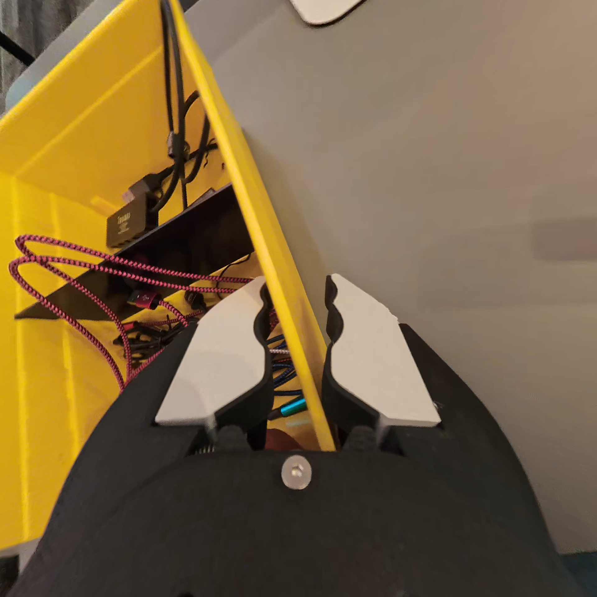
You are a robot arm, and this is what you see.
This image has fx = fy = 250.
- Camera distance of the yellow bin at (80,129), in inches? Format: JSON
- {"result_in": 7.6}
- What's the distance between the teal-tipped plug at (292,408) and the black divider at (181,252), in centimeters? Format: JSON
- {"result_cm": 13.0}
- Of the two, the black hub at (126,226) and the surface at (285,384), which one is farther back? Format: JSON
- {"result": "black hub at (126,226)"}
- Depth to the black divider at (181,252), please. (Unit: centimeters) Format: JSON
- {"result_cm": 17.0}
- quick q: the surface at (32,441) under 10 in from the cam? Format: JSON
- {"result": true}
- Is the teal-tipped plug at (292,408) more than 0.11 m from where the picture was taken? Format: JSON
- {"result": true}
